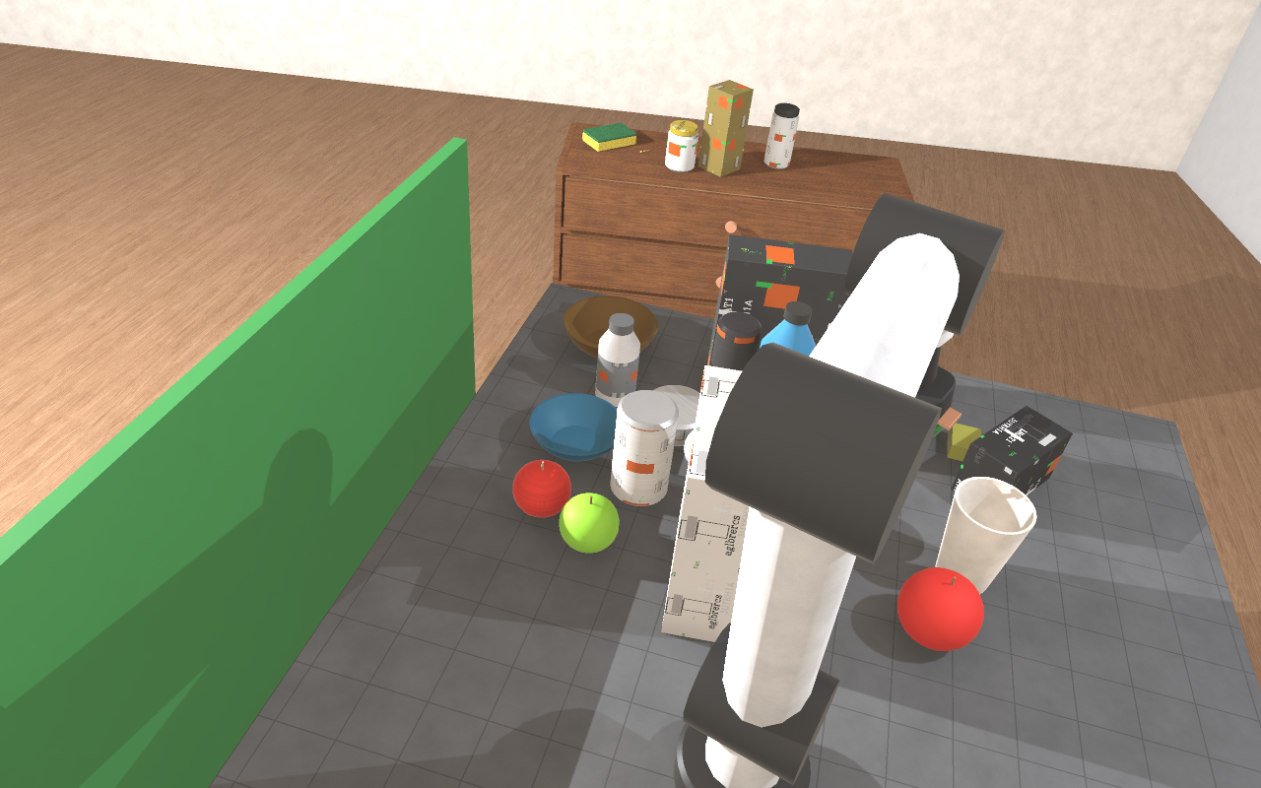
the surface at <593, 502> z-depth	92.8 cm
depth reading for the bottle at pixel <618, 360>	109.7 cm
distance camera to the surface at <953, 196>	389.0 cm
depth reading for the box at pixel <1017, 451>	102.3 cm
range to the surface at <954, 568>	93.3 cm
the block at pixel <961, 440> / the bottle at pixel <618, 360> distance	43.8 cm
the cup at pixel <977, 541> depth from viewpoint	89.0 cm
the cup at pixel <977, 541> to the box at pixel <1017, 451> dist	18.3 cm
